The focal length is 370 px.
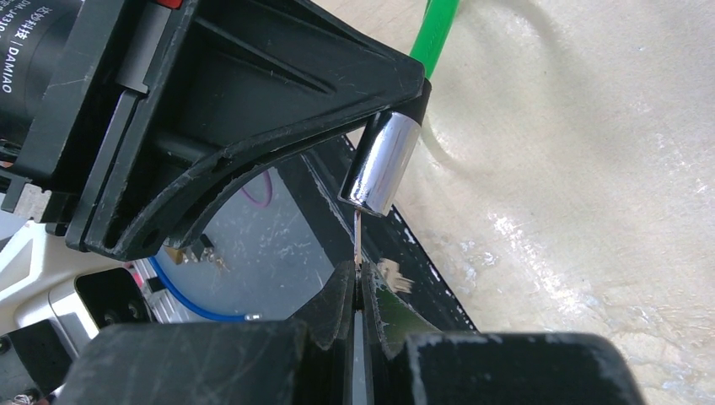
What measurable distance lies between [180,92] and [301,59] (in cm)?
4.2

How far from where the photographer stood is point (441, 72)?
34.1 centimetres

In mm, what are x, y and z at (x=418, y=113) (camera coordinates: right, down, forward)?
(21, -37, 144)

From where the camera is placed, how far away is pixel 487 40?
0.314 meters

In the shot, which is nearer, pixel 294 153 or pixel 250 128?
pixel 250 128

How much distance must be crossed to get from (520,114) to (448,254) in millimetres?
146

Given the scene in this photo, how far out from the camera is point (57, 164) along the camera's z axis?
0.318 ft

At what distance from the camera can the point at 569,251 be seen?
0.993 feet

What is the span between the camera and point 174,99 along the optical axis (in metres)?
0.114

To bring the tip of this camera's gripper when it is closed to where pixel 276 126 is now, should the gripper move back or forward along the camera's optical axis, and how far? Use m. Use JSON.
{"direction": "back", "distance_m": 0.020}

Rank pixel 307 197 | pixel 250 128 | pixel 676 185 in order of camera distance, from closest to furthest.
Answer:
pixel 250 128
pixel 676 185
pixel 307 197

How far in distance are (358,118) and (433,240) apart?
0.255 m

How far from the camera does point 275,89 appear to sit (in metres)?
0.129

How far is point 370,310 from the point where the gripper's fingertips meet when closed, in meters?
0.057

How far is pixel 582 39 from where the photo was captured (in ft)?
0.904

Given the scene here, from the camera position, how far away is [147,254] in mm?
120

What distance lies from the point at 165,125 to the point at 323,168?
0.320 metres

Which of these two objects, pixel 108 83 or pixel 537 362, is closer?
pixel 537 362

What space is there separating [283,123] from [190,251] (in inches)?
22.33

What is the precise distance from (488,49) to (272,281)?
39.0cm

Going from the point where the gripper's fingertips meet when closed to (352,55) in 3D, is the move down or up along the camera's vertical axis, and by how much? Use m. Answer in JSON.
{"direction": "up", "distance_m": 0.082}

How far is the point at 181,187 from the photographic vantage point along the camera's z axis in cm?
11.1

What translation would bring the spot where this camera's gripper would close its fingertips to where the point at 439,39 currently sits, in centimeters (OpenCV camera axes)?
(3.3, -9.5, 0.0)

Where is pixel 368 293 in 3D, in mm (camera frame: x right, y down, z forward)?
(1, 24, 104)

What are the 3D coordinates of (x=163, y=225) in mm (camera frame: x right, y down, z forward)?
(-65, 6, 118)

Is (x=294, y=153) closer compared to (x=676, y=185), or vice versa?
(x=294, y=153)

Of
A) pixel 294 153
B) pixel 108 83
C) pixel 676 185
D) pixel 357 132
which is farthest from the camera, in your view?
pixel 357 132
